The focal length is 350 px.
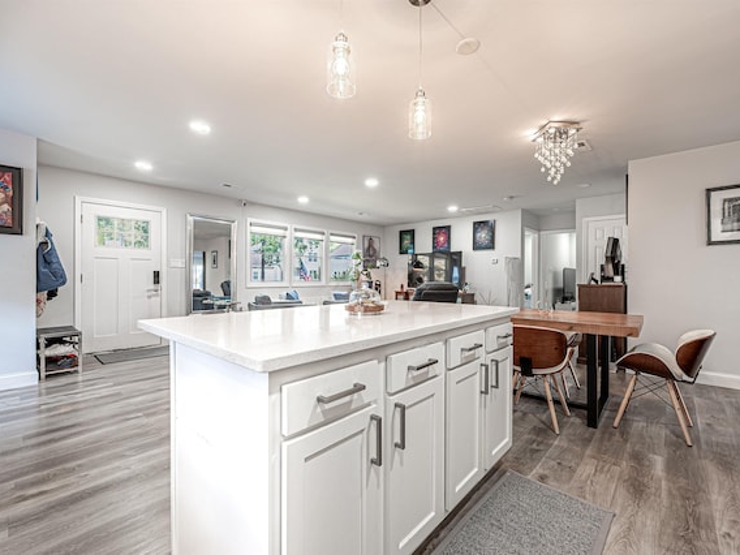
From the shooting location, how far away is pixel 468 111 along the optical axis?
111 inches

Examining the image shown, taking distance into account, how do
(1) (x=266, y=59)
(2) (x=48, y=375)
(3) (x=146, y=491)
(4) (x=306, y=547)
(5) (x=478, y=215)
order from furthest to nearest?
(5) (x=478, y=215) → (2) (x=48, y=375) → (1) (x=266, y=59) → (3) (x=146, y=491) → (4) (x=306, y=547)

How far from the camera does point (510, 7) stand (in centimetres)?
169

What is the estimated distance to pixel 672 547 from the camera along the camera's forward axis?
1.39 meters

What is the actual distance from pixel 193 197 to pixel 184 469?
17.7 ft

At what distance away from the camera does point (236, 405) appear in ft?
3.02

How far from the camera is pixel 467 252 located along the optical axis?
7915mm

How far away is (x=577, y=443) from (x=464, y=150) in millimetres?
2874

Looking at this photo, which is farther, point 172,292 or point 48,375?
point 172,292

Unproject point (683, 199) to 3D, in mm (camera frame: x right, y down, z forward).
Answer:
(3377, -833, 3717)

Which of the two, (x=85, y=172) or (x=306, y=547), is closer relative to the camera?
(x=306, y=547)

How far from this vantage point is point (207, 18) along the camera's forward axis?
1.81 metres

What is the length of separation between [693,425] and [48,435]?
4539 millimetres

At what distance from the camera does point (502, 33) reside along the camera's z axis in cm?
188

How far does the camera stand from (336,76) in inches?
59.4

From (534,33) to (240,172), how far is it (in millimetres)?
3736

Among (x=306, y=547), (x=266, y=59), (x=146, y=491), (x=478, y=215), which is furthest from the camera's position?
(x=478, y=215)

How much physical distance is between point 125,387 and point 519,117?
436 centimetres

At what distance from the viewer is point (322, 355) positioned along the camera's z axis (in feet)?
2.99

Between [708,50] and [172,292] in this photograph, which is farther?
[172,292]

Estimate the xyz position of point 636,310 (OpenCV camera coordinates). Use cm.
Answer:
(307, 38, 398)

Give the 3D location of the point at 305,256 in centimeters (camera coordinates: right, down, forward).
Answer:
(-137, -46, 747)

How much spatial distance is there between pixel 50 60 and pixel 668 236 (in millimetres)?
5589
